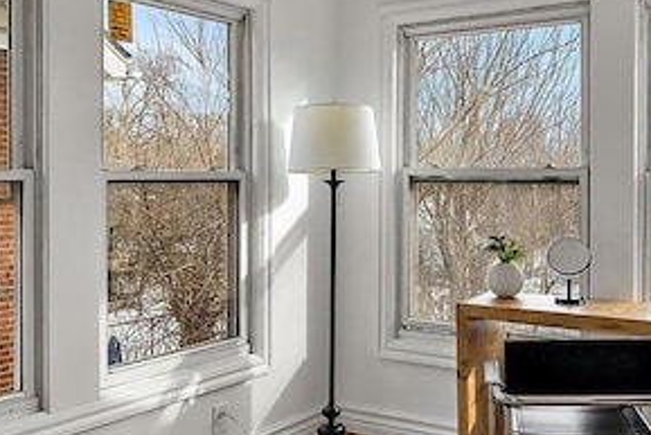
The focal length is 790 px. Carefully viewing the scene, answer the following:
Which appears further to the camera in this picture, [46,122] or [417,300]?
[417,300]

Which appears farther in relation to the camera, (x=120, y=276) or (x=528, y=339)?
(x=120, y=276)

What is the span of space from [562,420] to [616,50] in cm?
154

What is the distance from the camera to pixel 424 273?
12.7 feet

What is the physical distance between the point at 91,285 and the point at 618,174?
212 cm

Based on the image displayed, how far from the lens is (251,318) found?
12.0ft

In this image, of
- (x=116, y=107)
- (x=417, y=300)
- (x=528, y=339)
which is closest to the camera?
(x=528, y=339)

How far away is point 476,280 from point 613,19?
135 centimetres

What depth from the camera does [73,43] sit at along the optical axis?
2.87 meters

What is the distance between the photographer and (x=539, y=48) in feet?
11.3

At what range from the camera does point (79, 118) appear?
9.53ft

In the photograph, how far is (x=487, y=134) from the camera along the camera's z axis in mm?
3622

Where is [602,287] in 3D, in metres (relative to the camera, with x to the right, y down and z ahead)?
(1.18, 0.30, 3.24)

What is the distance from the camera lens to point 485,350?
328cm

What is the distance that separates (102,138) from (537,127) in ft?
6.03

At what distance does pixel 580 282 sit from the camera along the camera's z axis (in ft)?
10.8

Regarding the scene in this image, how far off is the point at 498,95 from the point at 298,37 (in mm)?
1005

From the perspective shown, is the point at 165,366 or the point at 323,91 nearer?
the point at 165,366

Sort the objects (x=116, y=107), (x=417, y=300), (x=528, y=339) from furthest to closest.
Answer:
1. (x=417, y=300)
2. (x=116, y=107)
3. (x=528, y=339)

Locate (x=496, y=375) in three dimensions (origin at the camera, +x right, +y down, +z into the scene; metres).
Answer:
(0.61, 0.55, 2.74)

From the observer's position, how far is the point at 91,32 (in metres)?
2.92

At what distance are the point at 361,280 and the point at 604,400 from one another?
1774mm

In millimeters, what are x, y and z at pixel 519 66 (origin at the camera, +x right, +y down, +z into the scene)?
(896, -696, 3511)
